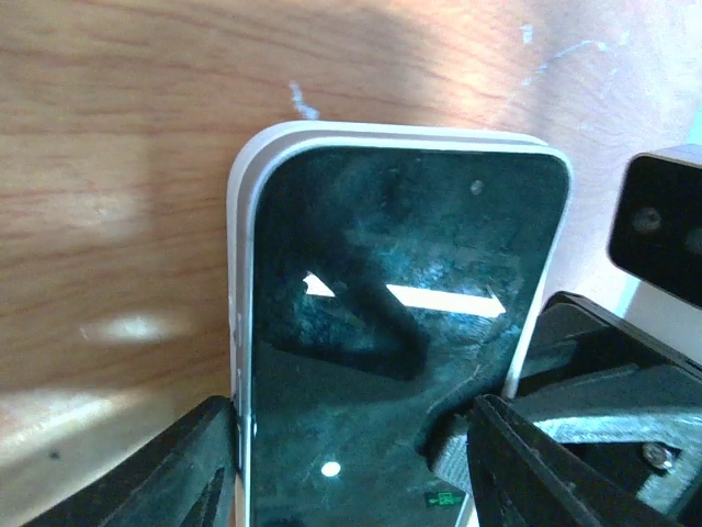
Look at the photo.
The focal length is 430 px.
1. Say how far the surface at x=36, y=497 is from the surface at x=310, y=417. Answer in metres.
0.053 meters
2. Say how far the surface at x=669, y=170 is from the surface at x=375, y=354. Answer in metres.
0.109 meters
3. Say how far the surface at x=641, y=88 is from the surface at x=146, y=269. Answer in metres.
0.345 meters
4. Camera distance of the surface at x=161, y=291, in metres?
0.083 meters
